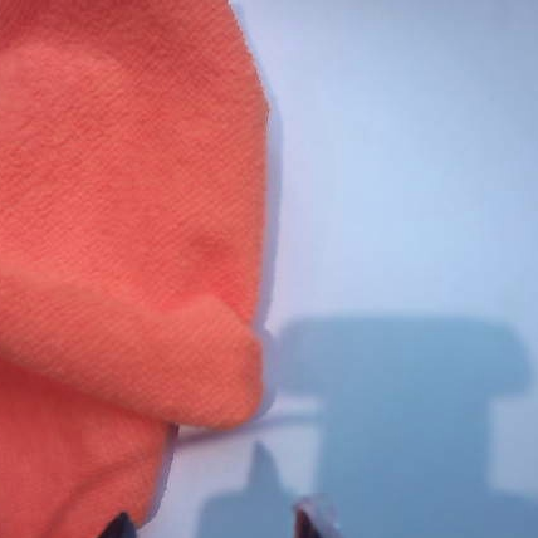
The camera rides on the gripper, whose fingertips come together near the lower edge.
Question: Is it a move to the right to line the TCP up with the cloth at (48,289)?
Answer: no

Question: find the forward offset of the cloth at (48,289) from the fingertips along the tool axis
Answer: 7.0 cm

